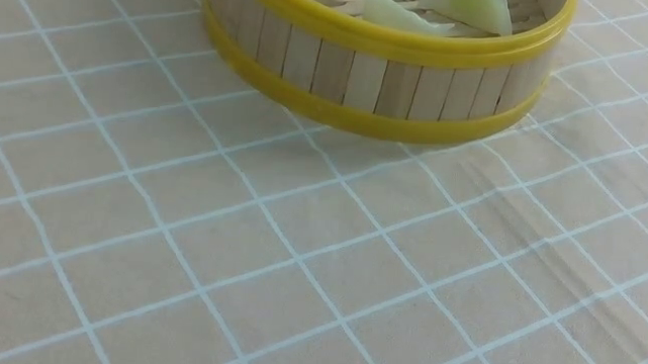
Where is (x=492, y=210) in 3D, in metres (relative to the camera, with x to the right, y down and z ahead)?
(0.088, 0.015, 0.474)

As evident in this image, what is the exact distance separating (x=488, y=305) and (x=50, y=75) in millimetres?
252

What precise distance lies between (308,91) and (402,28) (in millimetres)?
65

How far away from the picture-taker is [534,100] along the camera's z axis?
54.2 cm

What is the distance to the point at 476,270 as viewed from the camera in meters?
0.44

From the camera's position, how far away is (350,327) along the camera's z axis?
40.0cm

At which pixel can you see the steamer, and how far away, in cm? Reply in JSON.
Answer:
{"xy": [373, 78], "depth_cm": 47.5}

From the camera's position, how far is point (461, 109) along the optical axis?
495 mm

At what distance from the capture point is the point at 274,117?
0.49 m

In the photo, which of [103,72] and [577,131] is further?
[577,131]

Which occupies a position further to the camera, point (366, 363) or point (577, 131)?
point (577, 131)

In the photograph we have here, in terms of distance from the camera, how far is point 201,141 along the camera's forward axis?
469mm

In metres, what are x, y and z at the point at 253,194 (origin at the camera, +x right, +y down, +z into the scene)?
(-0.034, 0.006, 0.448)

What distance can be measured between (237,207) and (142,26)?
0.15 meters

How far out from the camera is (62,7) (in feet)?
1.73

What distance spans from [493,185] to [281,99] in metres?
0.12

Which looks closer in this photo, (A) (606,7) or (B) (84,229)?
(B) (84,229)

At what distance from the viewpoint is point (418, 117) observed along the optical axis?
49.2 cm
